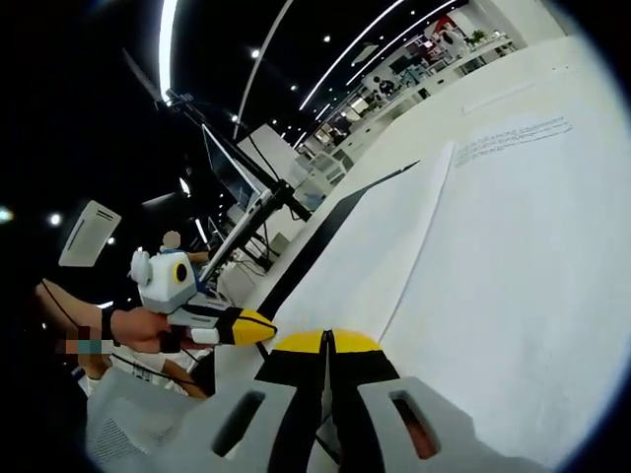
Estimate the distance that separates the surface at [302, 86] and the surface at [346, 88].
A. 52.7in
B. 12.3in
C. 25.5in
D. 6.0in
A
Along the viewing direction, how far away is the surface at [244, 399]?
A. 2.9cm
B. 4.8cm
B
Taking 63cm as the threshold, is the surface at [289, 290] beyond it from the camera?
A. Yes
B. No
B
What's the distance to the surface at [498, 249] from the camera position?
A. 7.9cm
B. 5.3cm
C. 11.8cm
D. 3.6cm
A
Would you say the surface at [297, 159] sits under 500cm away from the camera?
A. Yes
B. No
A
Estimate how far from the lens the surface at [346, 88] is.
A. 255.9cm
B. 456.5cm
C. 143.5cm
B
